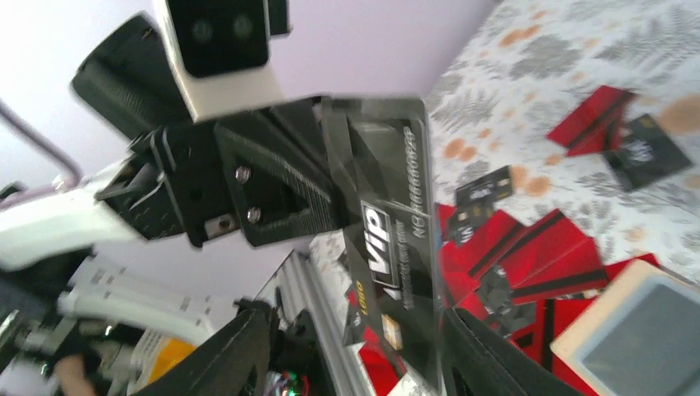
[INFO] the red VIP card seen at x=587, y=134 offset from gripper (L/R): Right 257 mm.
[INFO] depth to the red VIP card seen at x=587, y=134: 399 mm.
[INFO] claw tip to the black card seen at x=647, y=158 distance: 376 mm.
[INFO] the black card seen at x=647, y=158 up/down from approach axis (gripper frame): Down 35 mm.
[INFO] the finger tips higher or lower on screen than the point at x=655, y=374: Higher.
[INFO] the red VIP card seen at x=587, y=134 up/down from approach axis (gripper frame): Down 31 mm.
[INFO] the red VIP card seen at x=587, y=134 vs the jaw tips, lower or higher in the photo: Higher.
